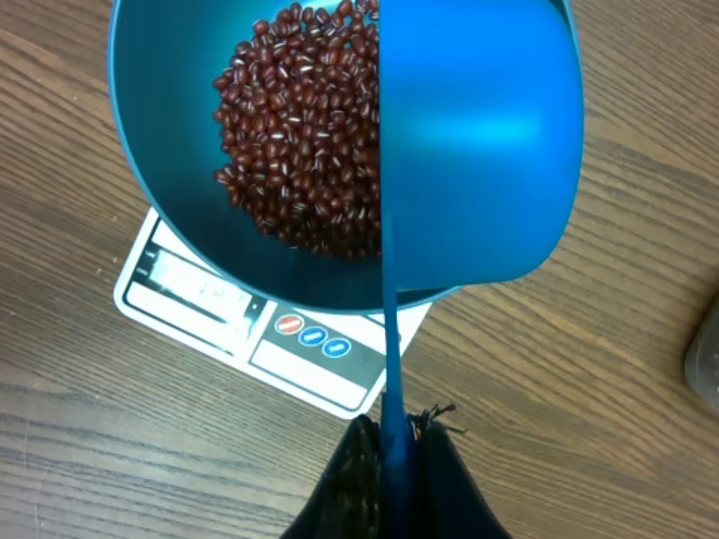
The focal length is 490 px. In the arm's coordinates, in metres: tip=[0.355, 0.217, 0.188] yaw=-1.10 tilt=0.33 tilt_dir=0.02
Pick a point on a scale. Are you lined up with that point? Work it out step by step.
Scale: at (306, 351)
Going straight down, the gripper lands at: (409, 445)
Gap right in the picture ≈ -0.032 m
Gap up in the picture ≈ -0.034 m (measured parallel to the ground, though from here the point appears above the landing spot)
Picture right, in the arm's axes = (cos(yaw), sin(yaw)) = (cos(-1.10), sin(-1.10)) = (0.454, -0.891)
Picture up, in the arm's axes = (-sin(yaw), cos(yaw)) = (0.891, 0.454)
Move = gap right · picture right + gap up · picture up = -0.032 · (0.454, -0.891) + (-0.034) · (0.891, 0.454) = (-0.045, 0.013) m
Goal = tip + move = (0.355, 0.217) + (-0.045, 0.013) = (0.310, 0.230) m
Length of the move = √((-0.045)² + 0.013²) = 0.047 m
Lined up (within 0.02 m)? 0.047 ≥ 0.02, so no
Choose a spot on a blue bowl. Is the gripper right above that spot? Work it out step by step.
Blue bowl: at (173, 36)
Going straight down, the gripper lands at: (409, 445)
Gap right in the picture ≈ -0.078 m
Gap up in the picture ≈ 0.111 m
Picture right, in the arm's axes = (cos(yaw), sin(yaw)) = (cos(-1.10), sin(-1.10)) = (0.454, -0.891)
Picture up, in the arm's axes = (-sin(yaw), cos(yaw)) = (0.891, 0.454)
Move = gap right · picture right + gap up · picture up = -0.078 · (0.454, -0.891) + 0.111 · (0.891, 0.454) = (0.063, 0.120) m
Goal = tip + move = (0.355, 0.217) + (0.063, 0.120) = (0.418, 0.337) m
Length of the move = √(0.063² + 0.120²) = 0.136 m
Lined up (within 0.02 m)? 0.136 ≥ 0.02, so no
